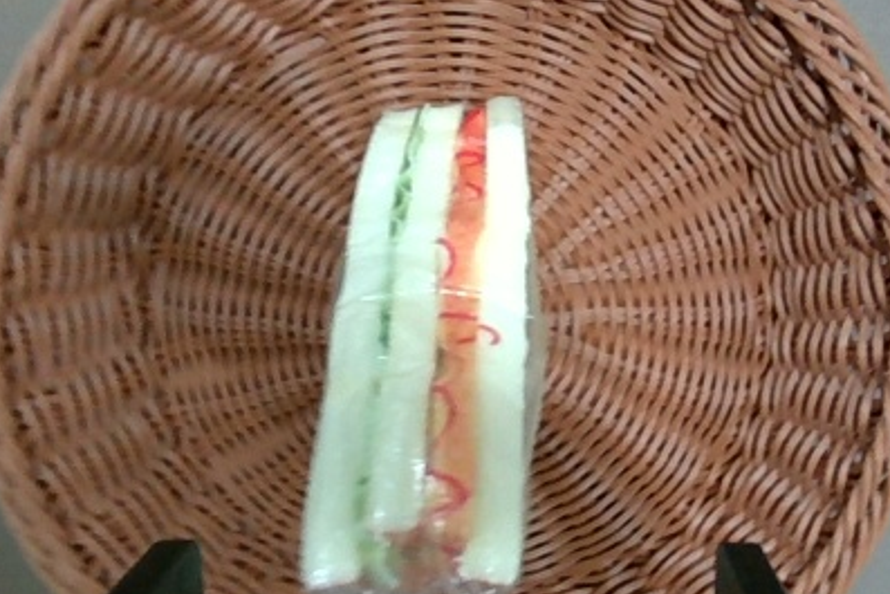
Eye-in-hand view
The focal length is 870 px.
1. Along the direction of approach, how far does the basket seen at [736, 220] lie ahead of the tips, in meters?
0.145
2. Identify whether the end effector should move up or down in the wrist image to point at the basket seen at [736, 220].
up
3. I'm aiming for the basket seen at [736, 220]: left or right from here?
right
